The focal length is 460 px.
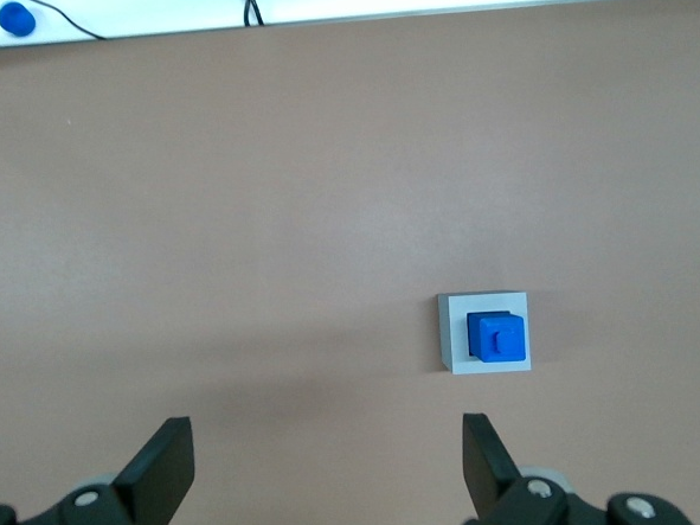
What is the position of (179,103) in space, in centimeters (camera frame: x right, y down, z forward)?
(-23.1, -21.6, 61.9)

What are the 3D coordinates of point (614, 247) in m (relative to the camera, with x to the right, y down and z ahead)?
(0.352, -0.020, 0.595)

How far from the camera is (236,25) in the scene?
2.024 feet

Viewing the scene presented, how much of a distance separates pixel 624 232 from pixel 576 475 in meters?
0.328

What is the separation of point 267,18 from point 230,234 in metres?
0.298

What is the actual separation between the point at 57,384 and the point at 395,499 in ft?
1.561

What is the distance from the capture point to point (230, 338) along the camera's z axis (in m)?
0.612

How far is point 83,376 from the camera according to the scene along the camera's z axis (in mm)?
618

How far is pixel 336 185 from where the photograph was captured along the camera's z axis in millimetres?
610

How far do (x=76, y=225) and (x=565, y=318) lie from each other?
66.8 centimetres

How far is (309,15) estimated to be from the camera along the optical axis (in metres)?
0.614

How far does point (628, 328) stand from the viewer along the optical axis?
0.593 metres

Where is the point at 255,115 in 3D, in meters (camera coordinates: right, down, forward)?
(-0.128, -0.198, 0.615)

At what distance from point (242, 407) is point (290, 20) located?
0.524 m

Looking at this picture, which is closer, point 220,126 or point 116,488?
point 116,488

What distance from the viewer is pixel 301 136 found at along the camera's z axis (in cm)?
61.2

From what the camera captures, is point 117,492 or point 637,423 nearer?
point 117,492

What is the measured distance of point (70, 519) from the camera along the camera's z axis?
91 millimetres

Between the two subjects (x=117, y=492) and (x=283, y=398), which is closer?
(x=117, y=492)

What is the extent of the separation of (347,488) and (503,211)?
1.381 ft

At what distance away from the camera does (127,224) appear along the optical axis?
2.030 feet
